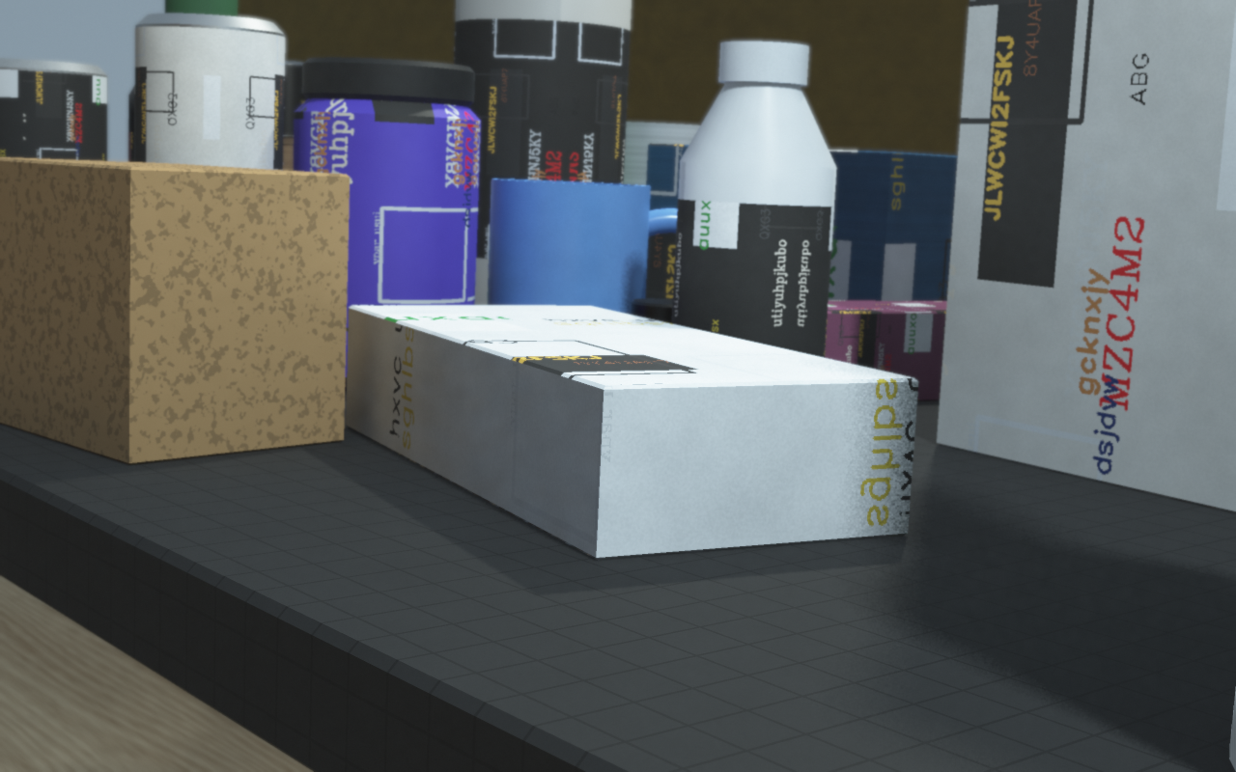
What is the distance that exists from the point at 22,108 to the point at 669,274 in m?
0.34

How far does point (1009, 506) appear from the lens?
44.5cm

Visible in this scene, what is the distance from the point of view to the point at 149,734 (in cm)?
200.6

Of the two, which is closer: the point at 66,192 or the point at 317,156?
the point at 66,192

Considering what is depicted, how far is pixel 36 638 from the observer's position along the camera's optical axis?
2372 mm

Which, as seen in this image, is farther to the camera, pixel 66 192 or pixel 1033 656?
pixel 66 192

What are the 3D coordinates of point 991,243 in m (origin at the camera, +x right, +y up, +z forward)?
(0.120, 0.046, 0.518)

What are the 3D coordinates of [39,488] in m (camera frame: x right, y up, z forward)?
(-0.148, -0.026, 0.412)

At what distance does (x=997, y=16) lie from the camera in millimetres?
512

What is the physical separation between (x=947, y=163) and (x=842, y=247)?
2.71 inches

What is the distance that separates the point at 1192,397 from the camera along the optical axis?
458 mm

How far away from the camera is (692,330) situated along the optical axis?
0.49 meters

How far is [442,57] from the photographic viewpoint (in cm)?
507.3

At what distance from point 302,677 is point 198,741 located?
1.79 meters

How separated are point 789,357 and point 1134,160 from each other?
128 mm

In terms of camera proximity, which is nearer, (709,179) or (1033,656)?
(1033,656)

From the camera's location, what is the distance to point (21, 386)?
48.6cm

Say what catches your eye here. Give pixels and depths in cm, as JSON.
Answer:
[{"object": "bottle", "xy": [757, 206], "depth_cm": 52.5}]
